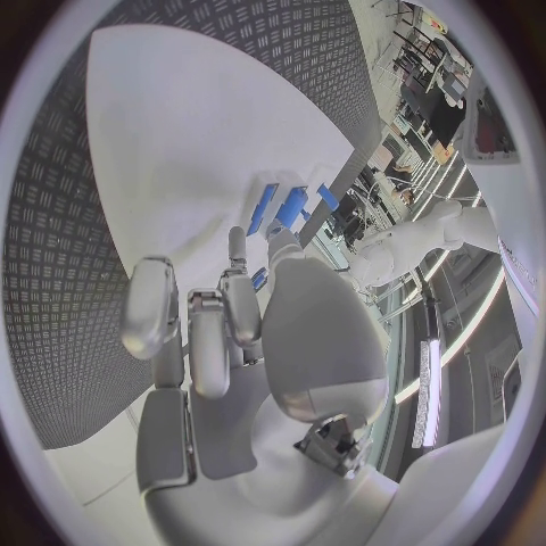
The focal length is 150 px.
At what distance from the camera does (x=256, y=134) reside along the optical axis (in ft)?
0.30

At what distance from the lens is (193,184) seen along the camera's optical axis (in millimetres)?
83

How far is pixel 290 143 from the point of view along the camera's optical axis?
0.12m

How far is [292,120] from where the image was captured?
0.10 m

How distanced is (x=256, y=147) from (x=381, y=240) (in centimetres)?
38.1

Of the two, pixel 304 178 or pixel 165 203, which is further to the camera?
pixel 304 178

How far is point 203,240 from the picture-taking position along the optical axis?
128 mm

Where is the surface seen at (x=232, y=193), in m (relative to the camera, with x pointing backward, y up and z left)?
(-0.117, 0.051, 0.029)

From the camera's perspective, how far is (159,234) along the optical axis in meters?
0.09

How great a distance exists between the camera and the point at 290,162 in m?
0.14

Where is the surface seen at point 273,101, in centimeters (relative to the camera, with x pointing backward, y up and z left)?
(-7.8, 9.2, -0.4)

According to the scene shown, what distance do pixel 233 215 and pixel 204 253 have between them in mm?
42

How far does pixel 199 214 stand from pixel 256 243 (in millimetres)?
134

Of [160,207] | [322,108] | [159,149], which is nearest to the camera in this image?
[159,149]

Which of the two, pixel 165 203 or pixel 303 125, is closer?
pixel 165 203

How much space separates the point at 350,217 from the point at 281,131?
1.98 meters

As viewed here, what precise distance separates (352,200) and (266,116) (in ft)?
6.38

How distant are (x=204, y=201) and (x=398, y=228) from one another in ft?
1.47

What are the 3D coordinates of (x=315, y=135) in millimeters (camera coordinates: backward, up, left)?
(-140, 123, -53)

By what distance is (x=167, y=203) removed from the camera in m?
0.08

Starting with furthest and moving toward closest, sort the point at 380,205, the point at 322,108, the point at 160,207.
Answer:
the point at 380,205, the point at 322,108, the point at 160,207

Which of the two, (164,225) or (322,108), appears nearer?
(164,225)

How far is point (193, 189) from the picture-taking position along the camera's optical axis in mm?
86
